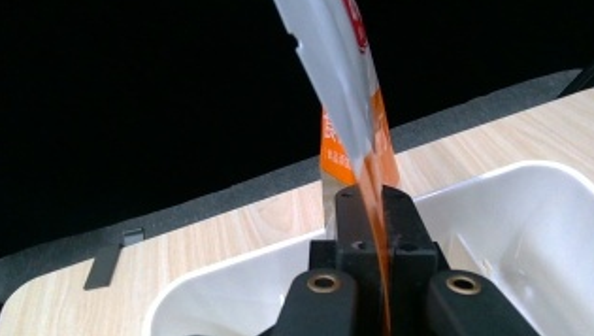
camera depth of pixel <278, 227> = 357 mm
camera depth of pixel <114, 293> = 346 mm
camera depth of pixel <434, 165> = 366 mm
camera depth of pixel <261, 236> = 353 mm
